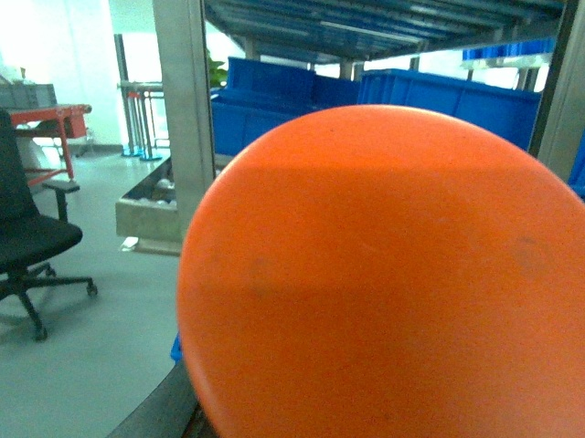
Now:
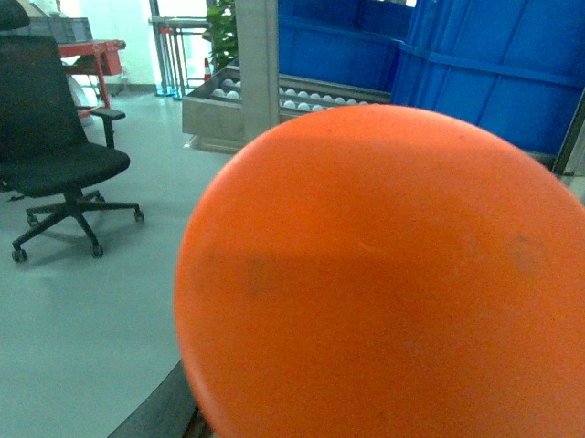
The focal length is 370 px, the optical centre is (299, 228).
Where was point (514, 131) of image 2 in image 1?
hidden
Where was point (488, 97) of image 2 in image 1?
hidden
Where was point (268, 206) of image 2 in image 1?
moved
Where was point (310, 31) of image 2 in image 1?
[262, 116]
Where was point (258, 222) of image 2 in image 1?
moved
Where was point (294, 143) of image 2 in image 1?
moved
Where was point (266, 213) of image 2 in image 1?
moved
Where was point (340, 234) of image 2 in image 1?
moved
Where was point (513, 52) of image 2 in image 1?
hidden
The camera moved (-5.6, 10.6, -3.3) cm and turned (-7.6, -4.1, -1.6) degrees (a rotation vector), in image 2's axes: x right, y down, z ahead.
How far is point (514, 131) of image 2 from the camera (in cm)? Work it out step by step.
Same point in image 1: hidden, so can't triangulate
Depth by eye ≈ 77.9 cm
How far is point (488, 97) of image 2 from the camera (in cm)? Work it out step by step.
Same point in image 1: hidden, so can't triangulate
Depth by eye ≈ 74.6 cm
